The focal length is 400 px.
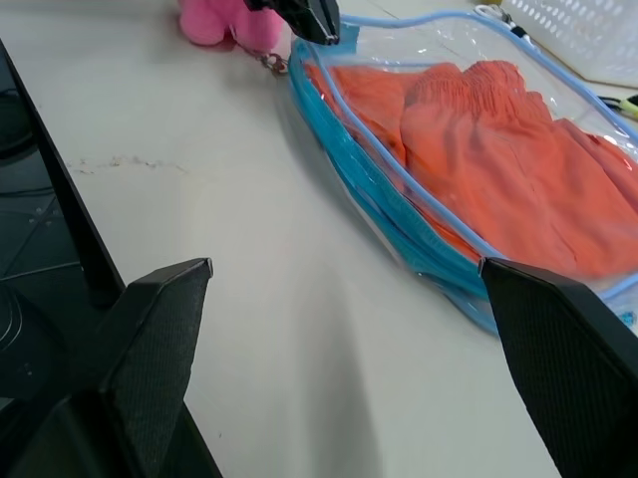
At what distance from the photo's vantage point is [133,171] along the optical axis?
206mm

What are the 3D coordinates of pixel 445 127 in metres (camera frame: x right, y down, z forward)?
(0.076, -0.064, 0.230)

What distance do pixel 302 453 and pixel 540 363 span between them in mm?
87

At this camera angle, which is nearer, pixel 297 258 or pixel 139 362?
pixel 139 362

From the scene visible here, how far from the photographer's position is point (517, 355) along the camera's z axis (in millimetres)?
83

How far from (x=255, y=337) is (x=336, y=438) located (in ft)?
0.158

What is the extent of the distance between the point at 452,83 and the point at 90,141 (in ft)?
0.746

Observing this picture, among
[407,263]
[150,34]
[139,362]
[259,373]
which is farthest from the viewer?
[150,34]

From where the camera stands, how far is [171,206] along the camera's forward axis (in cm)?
19.6

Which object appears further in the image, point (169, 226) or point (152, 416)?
point (169, 226)

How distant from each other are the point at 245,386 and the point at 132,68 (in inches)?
9.19

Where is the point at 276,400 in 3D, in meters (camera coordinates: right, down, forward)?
(-0.014, 0.058, 0.141)

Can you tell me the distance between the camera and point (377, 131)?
21.7 centimetres

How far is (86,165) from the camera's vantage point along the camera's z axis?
20.0 cm

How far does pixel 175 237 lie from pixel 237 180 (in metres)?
0.052

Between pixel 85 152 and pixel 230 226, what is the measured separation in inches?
3.51

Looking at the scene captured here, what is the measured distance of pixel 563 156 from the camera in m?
0.244

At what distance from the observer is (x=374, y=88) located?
0.255 metres

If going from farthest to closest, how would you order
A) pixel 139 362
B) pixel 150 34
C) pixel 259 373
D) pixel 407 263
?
pixel 150 34, pixel 407 263, pixel 259 373, pixel 139 362

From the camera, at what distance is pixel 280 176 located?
0.750 ft

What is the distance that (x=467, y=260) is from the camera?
0.171 metres

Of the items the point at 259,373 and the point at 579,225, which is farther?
the point at 579,225

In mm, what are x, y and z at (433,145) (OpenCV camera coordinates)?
(64, -50, 214)
